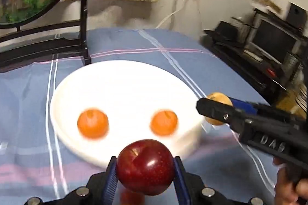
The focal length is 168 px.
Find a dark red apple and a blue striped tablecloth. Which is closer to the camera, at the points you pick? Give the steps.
Dark red apple: pixel (144, 166), depth ≈ 10.2 cm
Blue striped tablecloth: pixel (8, 119), depth ≈ 23.0 cm
Depths: 10.2 < 23.0
Closer: dark red apple
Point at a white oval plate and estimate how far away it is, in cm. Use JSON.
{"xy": [123, 86], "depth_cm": 33.3}
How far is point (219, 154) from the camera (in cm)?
25.3
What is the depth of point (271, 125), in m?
0.093
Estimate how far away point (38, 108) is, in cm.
25.9
